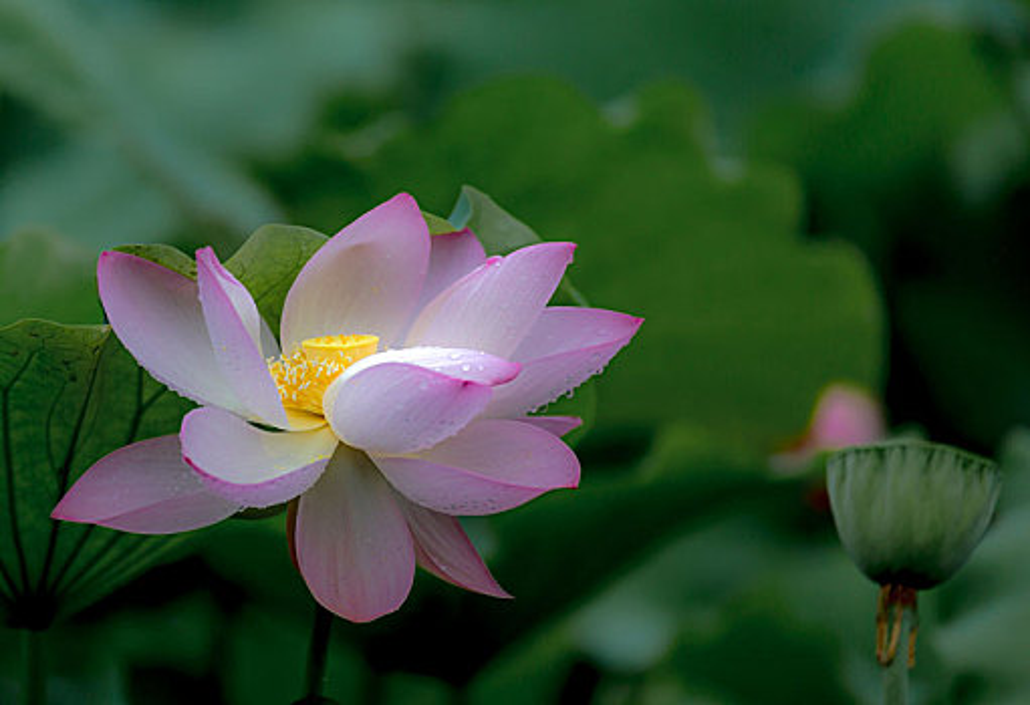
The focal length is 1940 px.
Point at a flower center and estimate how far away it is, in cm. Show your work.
Pixel: (317, 367)
Endpoints: (279, 393), (371, 335)
Apparent size = √((371 - 279)² + (393 - 335)²) = 109 px
Actual size ≈ 4.2 cm
Depth = focal length × actual size / apparent size = 1940 × 4.2 / 109 = 74.8 cm
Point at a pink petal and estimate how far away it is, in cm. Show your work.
Pixel: (484, 468)
Endpoints: (390, 480), (575, 458)
Apparent size = √((575 - 390)² + (480 - 458)²) = 186 px
Actual size ≈ 6.7 cm
Depth = focal length × actual size / apparent size = 1940 × 6.7 / 186 = 69.9 cm
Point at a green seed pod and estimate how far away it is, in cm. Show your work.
Pixel: (912, 508)
Endpoints: (831, 504), (992, 510)
Apparent size = √((992 - 831)² + (510 - 504)²) = 161 px
Actual size ≈ 6.2 cm
Depth = focal length × actual size / apparent size = 1940 × 6.2 / 161 = 74.7 cm
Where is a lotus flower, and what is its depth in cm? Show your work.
Pixel: (355, 399)
Endpoints: (61, 500), (637, 327)
Apparent size = √((637 - 61)² + (500 - 327)²) = 601 px
Actual size ≈ 21.8 cm
Depth = focal length × actual size / apparent size = 1940 × 21.8 / 601 = 70.4 cm
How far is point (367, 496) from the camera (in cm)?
70.6
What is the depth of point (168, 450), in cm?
70.4
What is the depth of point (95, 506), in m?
0.681
